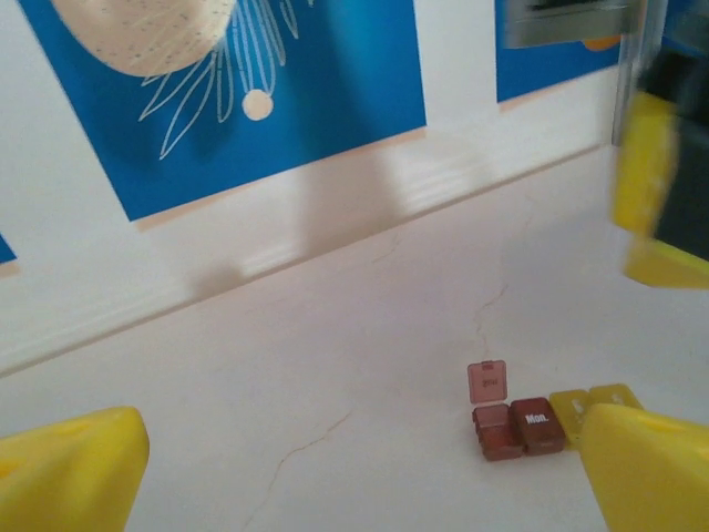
Q1. hey, quick one: if someone slid the pale round blob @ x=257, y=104 over to the lid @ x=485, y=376, would it be getting closer to the camera or farther from it?
A1. closer

Q2. From what you can see, is the pale round blob narrow enough to fit between fingers opened to 1.4 centimeters? Reply YES or NO.
A2. NO

Q3. In the picture, would the lid be moved right or left to get to the pale round blob?
A3. left

Q4. Based on the image, is the lid less than 5 centimeters across? Reply YES or NO.
A4. YES

Q5. in the photo, does the lid have to go down or up to get to the pale round blob?
A5. up

